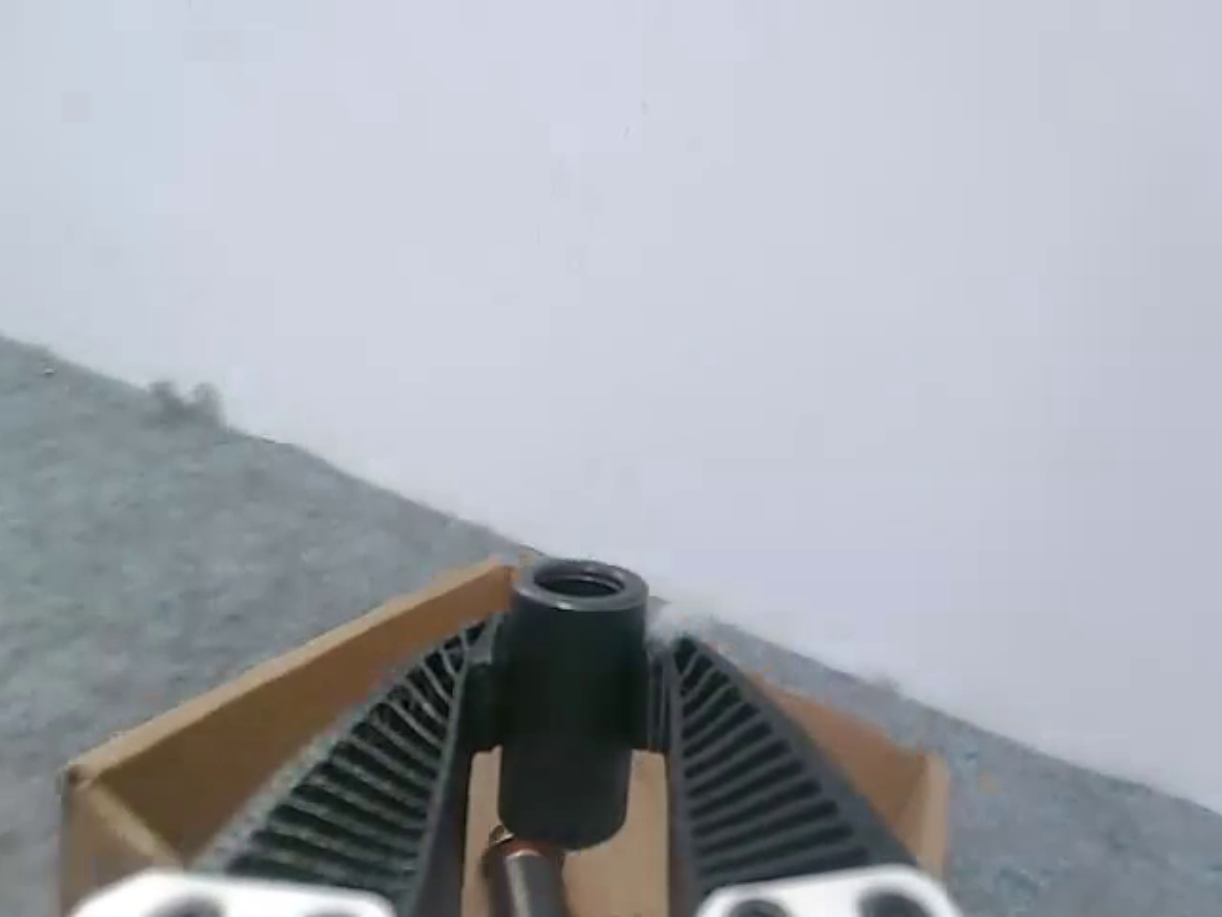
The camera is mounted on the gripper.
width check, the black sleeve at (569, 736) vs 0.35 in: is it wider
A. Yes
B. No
A. Yes
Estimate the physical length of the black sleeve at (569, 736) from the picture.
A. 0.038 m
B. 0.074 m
A. 0.038 m
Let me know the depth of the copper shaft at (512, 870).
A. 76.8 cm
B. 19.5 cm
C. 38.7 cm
B. 19.5 cm
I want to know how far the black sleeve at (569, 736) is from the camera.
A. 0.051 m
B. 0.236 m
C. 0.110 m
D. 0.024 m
C. 0.110 m
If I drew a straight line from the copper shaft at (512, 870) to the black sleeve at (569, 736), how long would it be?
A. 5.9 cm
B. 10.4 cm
B. 10.4 cm
